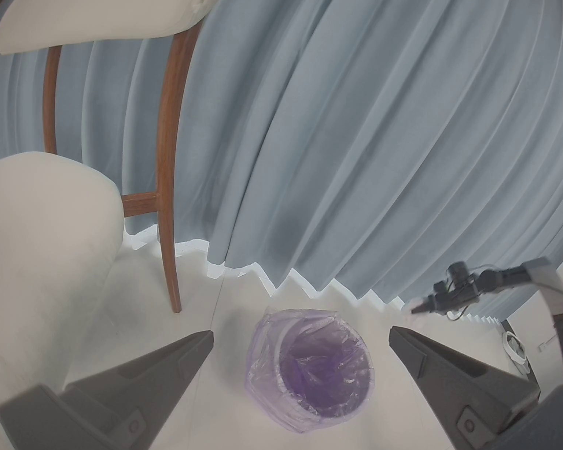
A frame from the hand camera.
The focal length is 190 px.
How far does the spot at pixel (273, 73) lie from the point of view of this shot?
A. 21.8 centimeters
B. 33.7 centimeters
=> B
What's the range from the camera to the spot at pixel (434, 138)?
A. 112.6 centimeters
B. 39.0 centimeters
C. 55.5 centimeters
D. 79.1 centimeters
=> B
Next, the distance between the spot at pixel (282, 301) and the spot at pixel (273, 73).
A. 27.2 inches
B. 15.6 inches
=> A
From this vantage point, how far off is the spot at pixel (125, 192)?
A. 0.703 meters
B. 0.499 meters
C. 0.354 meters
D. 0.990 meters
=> B
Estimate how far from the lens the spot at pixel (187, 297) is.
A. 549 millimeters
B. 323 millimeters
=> A
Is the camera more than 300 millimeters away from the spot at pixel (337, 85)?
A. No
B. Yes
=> B
